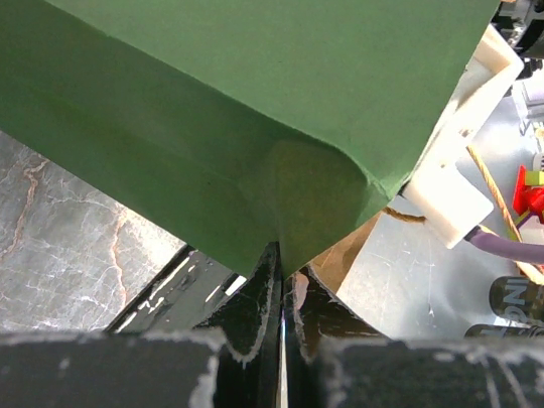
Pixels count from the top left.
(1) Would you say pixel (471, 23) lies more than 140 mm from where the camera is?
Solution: no
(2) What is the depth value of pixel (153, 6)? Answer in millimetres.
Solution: 101 mm
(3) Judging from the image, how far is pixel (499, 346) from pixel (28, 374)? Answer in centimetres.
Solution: 3.5 cm
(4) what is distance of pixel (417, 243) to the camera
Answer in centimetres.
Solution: 54.8 cm
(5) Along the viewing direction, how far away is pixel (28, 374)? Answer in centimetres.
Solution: 3.3 cm
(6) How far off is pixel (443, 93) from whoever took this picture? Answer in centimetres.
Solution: 9.4 cm
